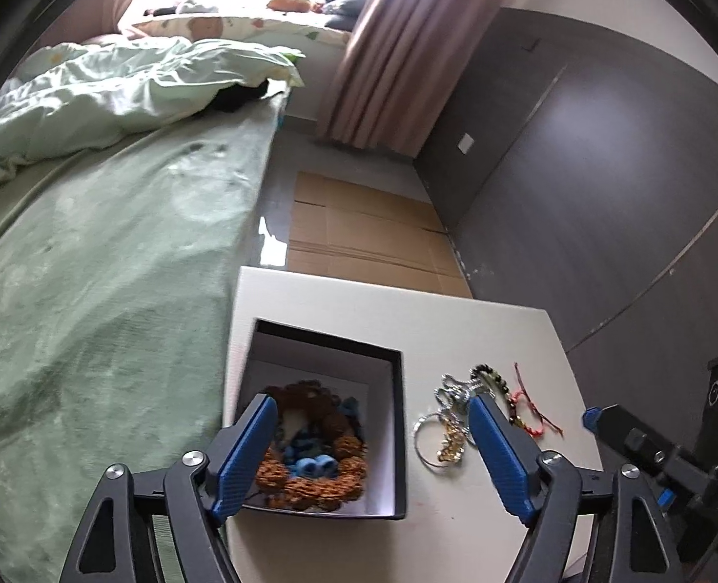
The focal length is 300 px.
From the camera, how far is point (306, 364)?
222 mm

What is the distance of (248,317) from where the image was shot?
9.69 inches

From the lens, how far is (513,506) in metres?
0.06

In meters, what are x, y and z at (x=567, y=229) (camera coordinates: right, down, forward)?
(0.601, -0.194, 0.710)

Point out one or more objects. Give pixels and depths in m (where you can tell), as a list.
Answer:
- white table (466, 329): 0.329 m
- pink curtain (393, 50)
- black box (399, 416): 0.180 m
- grey wall (588, 172): 0.629 m
- green sheet (125, 270): 0.223 m
- black bead bracelet (491, 373)

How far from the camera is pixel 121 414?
154 millimetres

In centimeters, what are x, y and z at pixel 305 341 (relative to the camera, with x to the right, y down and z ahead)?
(-3.6, 3.3, 19.8)

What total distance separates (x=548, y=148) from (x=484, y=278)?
0.54 metres

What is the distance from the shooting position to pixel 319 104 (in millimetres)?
1389

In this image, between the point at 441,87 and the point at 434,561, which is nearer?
the point at 434,561

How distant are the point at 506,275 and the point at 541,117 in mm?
609

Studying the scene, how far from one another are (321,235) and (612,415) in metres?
1.00

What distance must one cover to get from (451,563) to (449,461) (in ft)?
0.31

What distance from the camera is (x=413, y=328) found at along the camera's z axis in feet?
0.99

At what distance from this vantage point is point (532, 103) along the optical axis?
0.82m

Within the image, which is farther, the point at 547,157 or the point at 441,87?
the point at 441,87

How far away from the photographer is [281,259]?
2.956 feet

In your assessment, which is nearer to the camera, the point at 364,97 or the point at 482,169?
the point at 482,169
